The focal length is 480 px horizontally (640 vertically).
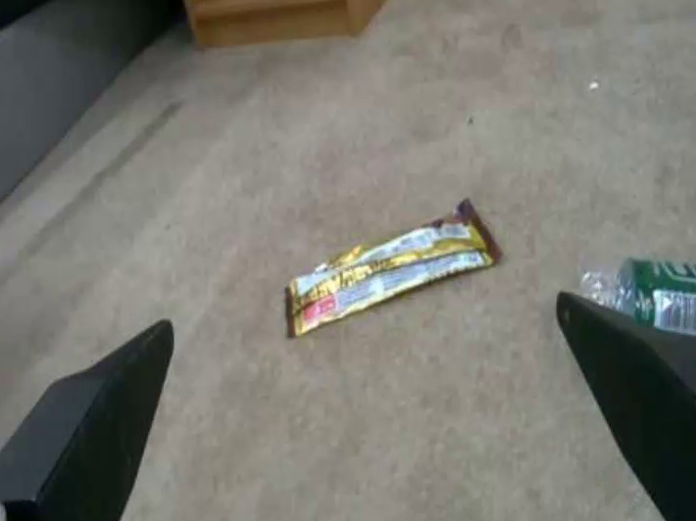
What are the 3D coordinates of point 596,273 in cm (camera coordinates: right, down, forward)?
(21.0, 0.8, 41.7)

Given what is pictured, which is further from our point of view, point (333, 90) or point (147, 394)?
point (333, 90)

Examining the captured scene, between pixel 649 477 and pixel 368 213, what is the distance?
45.5 centimetres

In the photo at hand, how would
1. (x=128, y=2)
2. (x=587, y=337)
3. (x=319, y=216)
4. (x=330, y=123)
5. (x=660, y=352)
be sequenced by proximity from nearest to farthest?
(x=660, y=352) < (x=587, y=337) < (x=319, y=216) < (x=330, y=123) < (x=128, y=2)

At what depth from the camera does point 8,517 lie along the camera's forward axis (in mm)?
71

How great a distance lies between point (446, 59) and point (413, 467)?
550 millimetres

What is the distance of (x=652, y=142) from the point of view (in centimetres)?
52.0

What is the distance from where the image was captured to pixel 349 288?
463mm

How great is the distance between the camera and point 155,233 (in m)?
0.612

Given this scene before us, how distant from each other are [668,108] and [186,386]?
0.560 meters

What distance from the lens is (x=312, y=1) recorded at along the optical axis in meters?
0.916

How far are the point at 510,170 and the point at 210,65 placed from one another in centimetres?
67.6

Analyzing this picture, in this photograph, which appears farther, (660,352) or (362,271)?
(362,271)

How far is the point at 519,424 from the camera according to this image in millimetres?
347

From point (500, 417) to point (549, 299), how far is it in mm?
105

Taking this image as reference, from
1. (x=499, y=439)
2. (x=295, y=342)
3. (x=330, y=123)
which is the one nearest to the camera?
(x=499, y=439)

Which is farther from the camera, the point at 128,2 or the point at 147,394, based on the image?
the point at 128,2

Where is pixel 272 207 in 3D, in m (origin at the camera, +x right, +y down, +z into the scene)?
(-0.095, -0.049, 0.595)

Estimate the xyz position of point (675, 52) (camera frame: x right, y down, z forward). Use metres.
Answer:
(0.415, -0.198, 0.627)

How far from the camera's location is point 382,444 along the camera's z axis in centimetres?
35.8

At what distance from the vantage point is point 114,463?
0.308 ft

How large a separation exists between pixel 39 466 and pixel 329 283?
0.394 meters

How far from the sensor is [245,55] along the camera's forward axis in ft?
3.176
